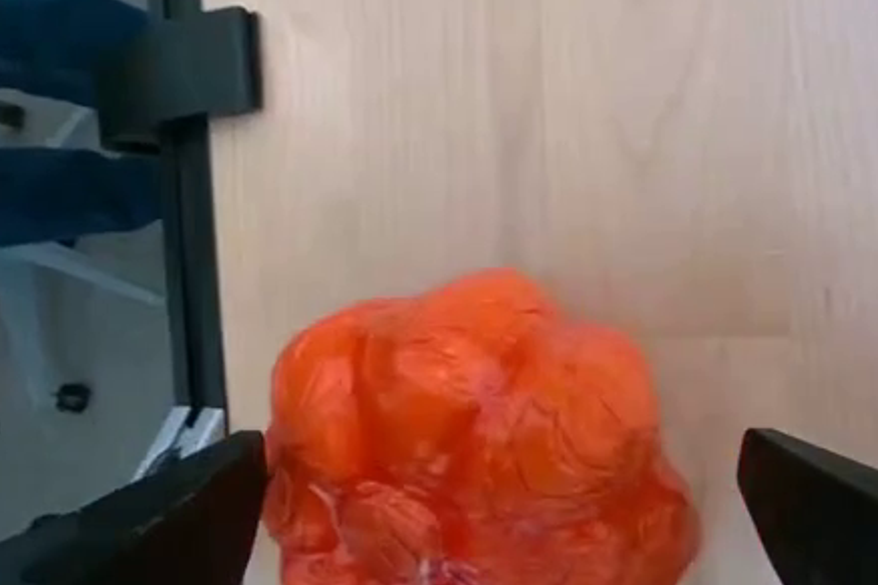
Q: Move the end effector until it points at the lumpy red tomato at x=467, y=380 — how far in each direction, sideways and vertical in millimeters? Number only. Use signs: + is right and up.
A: (-6, +15)
